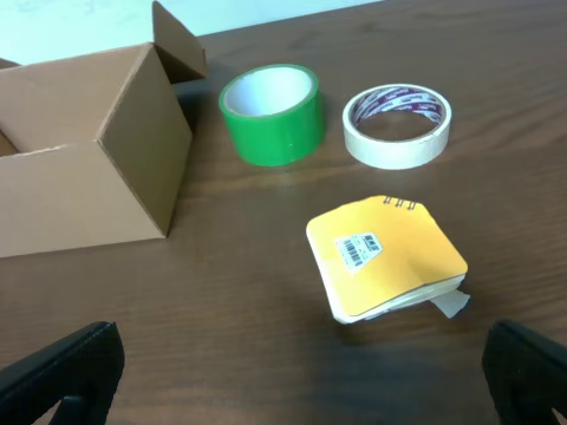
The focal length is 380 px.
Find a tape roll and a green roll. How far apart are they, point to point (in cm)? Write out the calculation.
Tape roll: at (404, 154), depth ≈ 30.1 cm
Green roll: at (271, 102), depth ≈ 36.9 cm
Gap in the image plane ≈ 12.5 cm
Depth gap = 36.9 − 30.1 = 6.8 cm
Straight-line distance = √(gap in the image plane² + depth gap²) = √(12.5² + 6.8²) = 14.2 cm
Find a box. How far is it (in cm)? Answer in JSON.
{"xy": [58, 135], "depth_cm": 37.5}
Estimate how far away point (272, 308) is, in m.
0.247
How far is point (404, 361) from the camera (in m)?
0.212
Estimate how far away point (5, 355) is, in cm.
25.5
